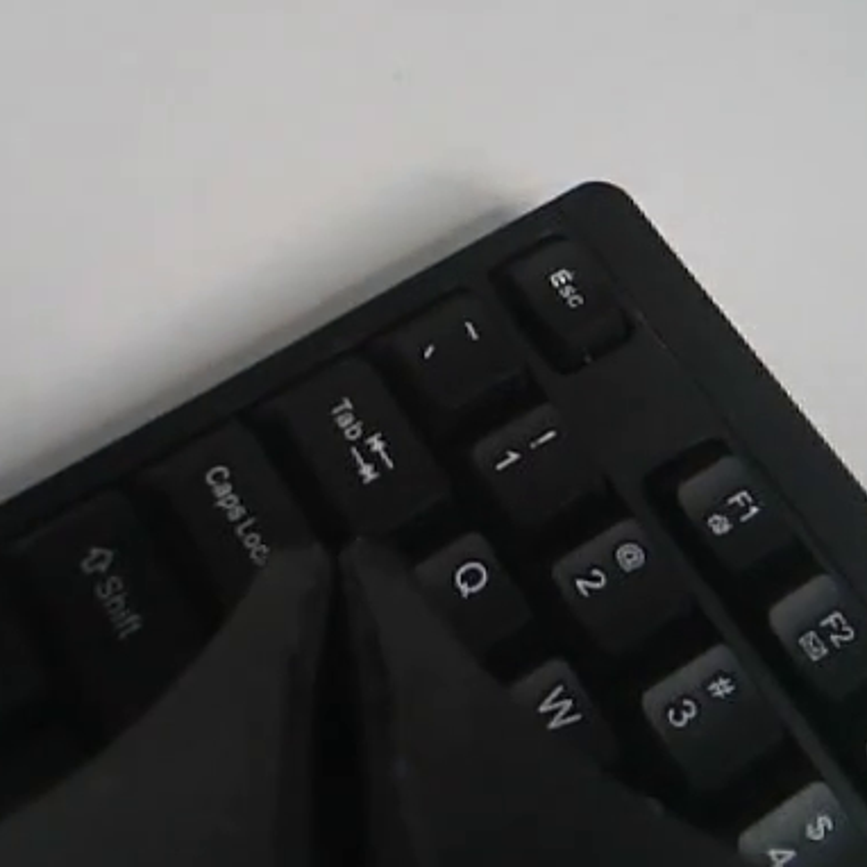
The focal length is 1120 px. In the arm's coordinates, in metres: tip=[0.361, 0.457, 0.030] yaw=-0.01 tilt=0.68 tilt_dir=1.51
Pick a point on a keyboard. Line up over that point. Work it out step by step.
Keyboard: at (568, 298)
Spot straight below the gripper: (311, 698)
Error right in the picture ≈ 0.035 m
Error up in the picture ≈ 0.055 m
Picture right, in the arm's axes = (cos(yaw), sin(yaw)) = (cos(-0.01), sin(-0.01)) = (1.000, -0.010)
Picture up, in the arm's axes = (-sin(yaw), cos(yaw)) = (0.010, 1.000)
Move = error right × picture right + error up × picture up = 0.035 × (1.000, -0.010) + 0.055 × (0.010, 1.000) = (0.036, 0.055) m
New position = tip + move = (0.361, 0.457) + (0.036, 0.055) = (0.397, 0.512) m
Length of the move = √(0.036² + 0.055²) = 0.066 m
Already lined up (within 0.02 m)? 0.066 ≥ 0.02, so no
